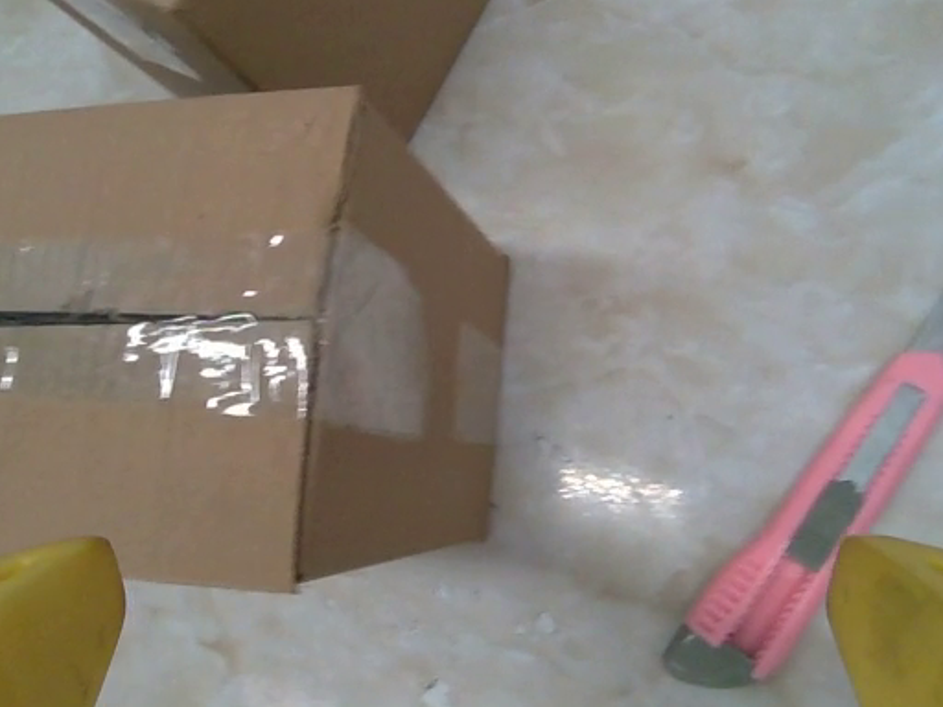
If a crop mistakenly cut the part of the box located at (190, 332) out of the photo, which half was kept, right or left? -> right
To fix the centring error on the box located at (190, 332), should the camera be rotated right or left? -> left
